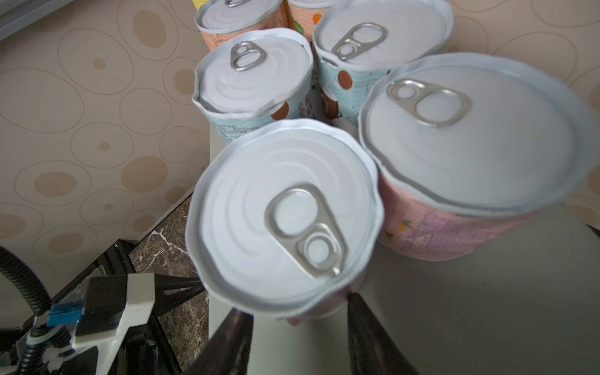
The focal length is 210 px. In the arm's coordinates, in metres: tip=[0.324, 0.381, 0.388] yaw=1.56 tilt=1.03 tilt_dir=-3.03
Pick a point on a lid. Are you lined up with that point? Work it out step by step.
Lid: at (478, 133)
Going straight down, the gripper lands at: (297, 305)
Error right in the image ~ 0.075 m
Error up in the image ~ 0.049 m
Image right, in the arm's axes = (cos(yaw), sin(yaw)) = (cos(1.56), sin(1.56)) = (0.011, 1.000)
Image up, in the arm's axes = (-sin(yaw), cos(yaw)) = (-1.000, 0.011)
Move = error right * image right + error up * image up = 0.075 * (0.011, 1.000) + 0.049 * (-1.000, 0.011) = (-0.048, 0.076) m
Target = tip + move = (0.324, 0.381) + (-0.048, 0.076) = (0.276, 0.457) m
Distance to move = sqrt((-0.048)**2 + 0.076**2) = 0.090 m
Lined up (within 0.02 m)? 0.090 >= 0.02, so no
